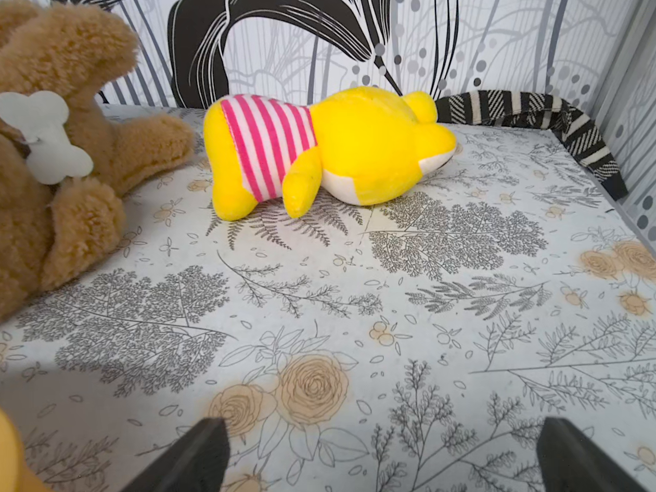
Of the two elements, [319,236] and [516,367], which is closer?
[516,367]

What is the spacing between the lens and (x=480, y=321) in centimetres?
22.3

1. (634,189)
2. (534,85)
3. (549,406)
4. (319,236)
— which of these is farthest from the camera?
(534,85)

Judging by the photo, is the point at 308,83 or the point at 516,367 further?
the point at 308,83

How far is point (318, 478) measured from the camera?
0.169 metres

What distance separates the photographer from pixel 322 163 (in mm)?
278

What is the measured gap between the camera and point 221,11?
0.433m

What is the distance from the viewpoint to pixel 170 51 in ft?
1.543

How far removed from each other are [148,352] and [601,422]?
0.848ft

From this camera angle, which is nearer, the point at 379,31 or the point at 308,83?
the point at 379,31

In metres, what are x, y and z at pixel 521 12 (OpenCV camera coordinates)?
(0.221, -0.250, 0.365)

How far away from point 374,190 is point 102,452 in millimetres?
216

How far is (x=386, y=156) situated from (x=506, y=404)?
0.179 meters

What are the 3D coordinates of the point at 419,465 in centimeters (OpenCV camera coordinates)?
(4.6, 10.0, 16.9)

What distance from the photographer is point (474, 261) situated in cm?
26.0

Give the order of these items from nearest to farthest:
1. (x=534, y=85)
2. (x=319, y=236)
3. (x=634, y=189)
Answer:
1. (x=319, y=236)
2. (x=634, y=189)
3. (x=534, y=85)

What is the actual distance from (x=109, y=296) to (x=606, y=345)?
32.6 cm

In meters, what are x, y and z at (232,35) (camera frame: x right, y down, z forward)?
(-0.110, -0.236, 0.439)

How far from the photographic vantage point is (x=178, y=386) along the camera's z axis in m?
0.208

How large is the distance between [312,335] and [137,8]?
1.445 ft

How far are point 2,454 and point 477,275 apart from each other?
0.247 metres

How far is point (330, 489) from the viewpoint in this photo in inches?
6.54

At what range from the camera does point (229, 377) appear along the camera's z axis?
0.210 meters
